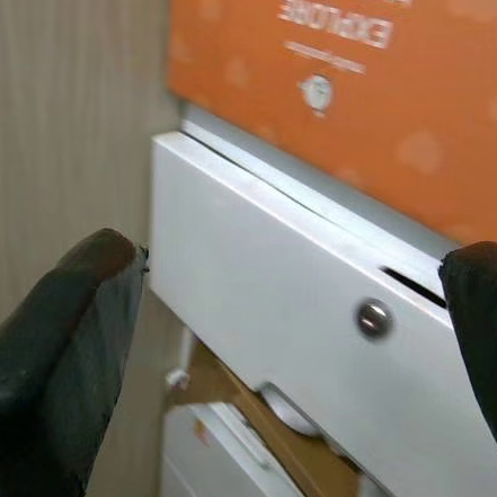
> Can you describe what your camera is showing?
Two dark gripper fingers are in front of a white panel with a shiny round knob, with an orange printed surface above it and a brown shelf and white objects below.
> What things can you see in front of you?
I can see a white drawer front with a round metal knob, an orange printed surface, a wood-grain panel, some white items below and two dark gripper fingers.
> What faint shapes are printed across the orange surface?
Pale heart-like shapes
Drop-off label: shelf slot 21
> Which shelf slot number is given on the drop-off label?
The drop-off label gives shelf slot 21.
> Find the true width of the small metal knob @ (x=374, y=319). Use cm.
1.9 cm
